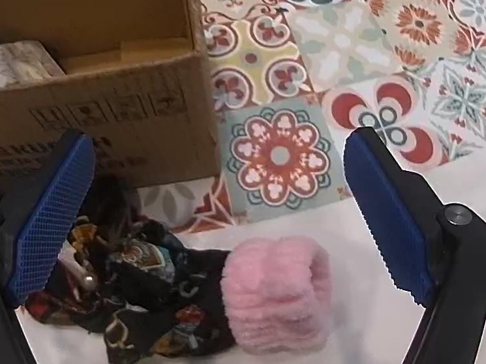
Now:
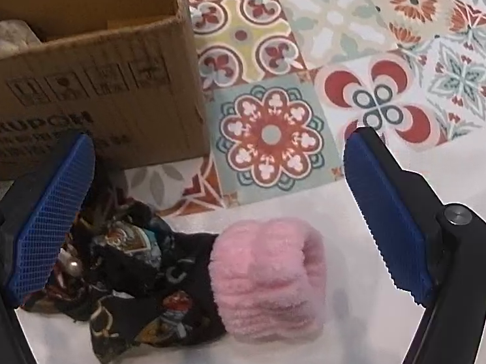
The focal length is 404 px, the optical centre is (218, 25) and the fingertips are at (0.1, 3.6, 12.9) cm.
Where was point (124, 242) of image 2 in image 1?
[140, 259]
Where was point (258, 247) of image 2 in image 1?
[268, 264]
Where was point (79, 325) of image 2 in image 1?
[93, 336]
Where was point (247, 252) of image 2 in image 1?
[257, 268]
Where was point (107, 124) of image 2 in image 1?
[124, 147]
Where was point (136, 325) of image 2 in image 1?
[149, 337]
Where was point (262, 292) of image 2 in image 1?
[271, 306]
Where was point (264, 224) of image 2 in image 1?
[274, 242]
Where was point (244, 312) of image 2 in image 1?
[254, 325]
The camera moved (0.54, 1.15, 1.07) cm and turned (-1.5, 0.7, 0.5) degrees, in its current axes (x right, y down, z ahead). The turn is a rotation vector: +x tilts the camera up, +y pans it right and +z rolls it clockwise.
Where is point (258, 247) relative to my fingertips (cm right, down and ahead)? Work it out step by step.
Same point in image 1: (268, 264)
Lens distortion: too large to triangulate
Depth by eye ≈ 18.7 cm
Right of the camera ≈ 2.1 cm
Down from the camera ≈ 11.6 cm
From the fingertips = (right, down, depth) − fingertips = (2.1, 11.6, 18.7) − (0.1, 3.6, 12.9) = (2.0, 8.0, 5.8) cm
Between the fingers? no
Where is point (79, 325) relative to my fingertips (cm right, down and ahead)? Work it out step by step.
Same point in image 1: (93, 336)
Lens distortion: too large to triangulate
Depth by eye ≈ 20.9 cm
Right of the camera ≈ -9.6 cm
Down from the camera ≈ 20.7 cm
From the fingertips = (right, down, depth) − fingertips = (-9.6, 20.7, 20.9) − (0.1, 3.6, 12.9) = (-9.7, 17.1, 8.0) cm
Between the fingers? no
